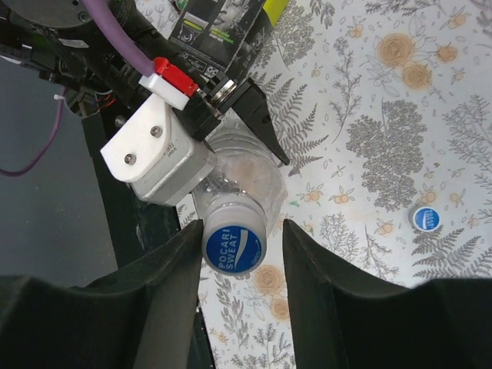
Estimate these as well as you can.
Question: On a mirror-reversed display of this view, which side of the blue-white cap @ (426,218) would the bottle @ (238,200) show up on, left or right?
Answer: Right

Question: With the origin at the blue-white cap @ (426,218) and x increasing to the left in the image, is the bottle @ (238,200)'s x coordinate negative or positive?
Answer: Positive

